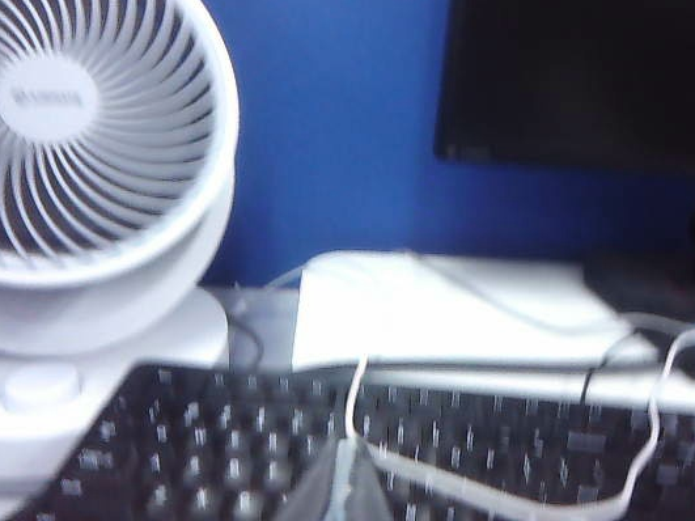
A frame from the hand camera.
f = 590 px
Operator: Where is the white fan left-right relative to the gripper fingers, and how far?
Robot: 6.2 inches left
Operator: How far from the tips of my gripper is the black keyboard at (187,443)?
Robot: 9.8 inches
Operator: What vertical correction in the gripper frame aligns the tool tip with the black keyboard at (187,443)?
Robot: 6.9 inches down
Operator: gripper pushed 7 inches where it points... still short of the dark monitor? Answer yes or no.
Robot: yes
